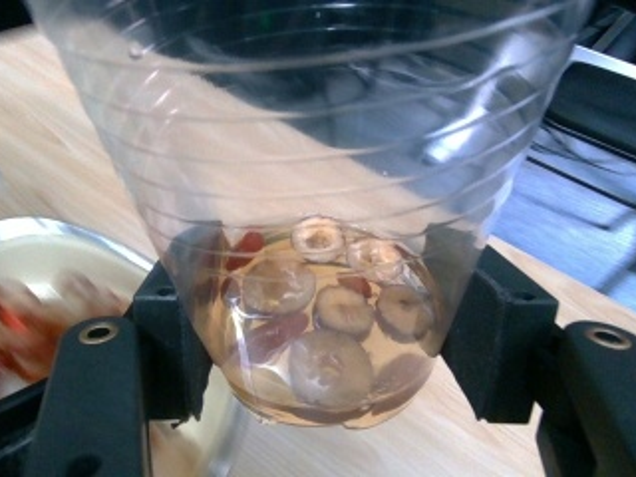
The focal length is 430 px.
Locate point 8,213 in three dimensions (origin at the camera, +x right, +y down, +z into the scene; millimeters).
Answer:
(-253, -20, 331)

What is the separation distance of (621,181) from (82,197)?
189.7 cm

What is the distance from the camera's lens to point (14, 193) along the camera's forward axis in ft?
1.14

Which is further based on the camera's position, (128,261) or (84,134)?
(84,134)

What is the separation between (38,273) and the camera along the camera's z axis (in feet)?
0.59

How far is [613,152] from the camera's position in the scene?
3.444 ft

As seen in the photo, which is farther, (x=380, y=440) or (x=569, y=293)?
(x=569, y=293)

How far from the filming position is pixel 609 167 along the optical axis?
1.75 m

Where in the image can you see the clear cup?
(307, 199)

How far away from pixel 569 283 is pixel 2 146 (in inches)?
21.10

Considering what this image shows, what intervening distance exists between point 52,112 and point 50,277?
1.079 feet

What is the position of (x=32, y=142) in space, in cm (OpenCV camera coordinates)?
(-27.5, -9.3, 39.1)

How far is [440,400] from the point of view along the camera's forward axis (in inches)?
11.88

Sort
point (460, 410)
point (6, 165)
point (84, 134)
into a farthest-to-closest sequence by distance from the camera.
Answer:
point (84, 134), point (6, 165), point (460, 410)

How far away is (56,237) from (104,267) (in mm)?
24

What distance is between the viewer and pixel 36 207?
34.1 centimetres

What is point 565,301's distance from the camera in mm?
388

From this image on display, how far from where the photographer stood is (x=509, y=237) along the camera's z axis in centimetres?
139.8
